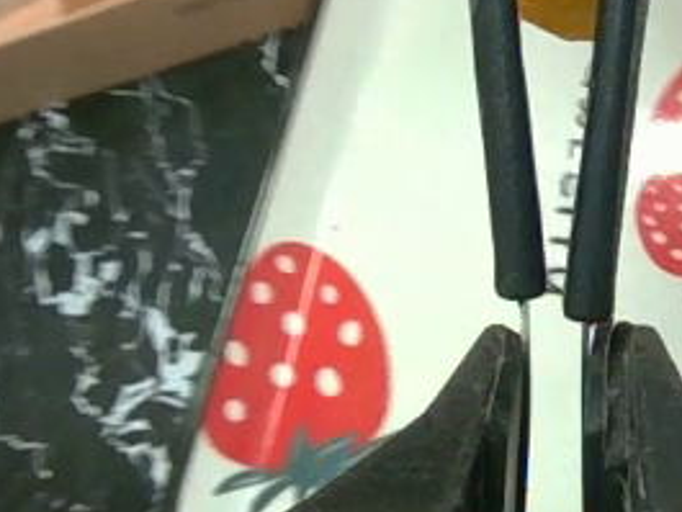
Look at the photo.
So how far away from us is the spot at column 34, row 299 in this picture?
A: 17 in B: 34 in
A
Range to the spot at column 111, row 37?
A: 16 in B: 48 in C: 28 in
A
The spot at column 665, row 52 — depth?
A: 8 in B: 13 in
B
Is it the case that the spot at column 461, row 433 lies farther from the camera than the spot at column 39, row 382?
A: No B: Yes
A
What's the distance to the spot at column 165, row 340 from the camera position?
A: 59 in B: 38 in C: 24 in D: 16 in
D
Can you tell if the spot at column 508, row 338 is more than 9 in away from the camera?
A: No B: Yes
A
Judging from the image, how far is the spot at column 165, row 340 from the spot at column 461, row 433?
A: 8 in B: 5 in C: 12 in
C
